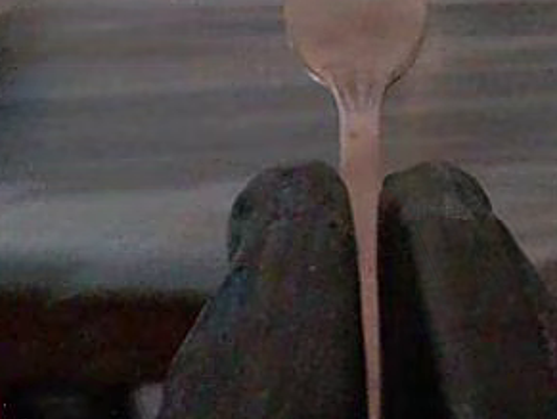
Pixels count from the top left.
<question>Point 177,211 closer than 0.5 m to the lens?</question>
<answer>Yes.</answer>
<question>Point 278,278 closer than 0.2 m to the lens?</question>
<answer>Yes.</answer>
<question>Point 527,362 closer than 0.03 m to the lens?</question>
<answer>No.</answer>
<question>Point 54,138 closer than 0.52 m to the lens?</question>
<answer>Yes.</answer>
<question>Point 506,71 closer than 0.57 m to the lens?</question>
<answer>Yes.</answer>
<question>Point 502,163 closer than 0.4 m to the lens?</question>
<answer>Yes.</answer>
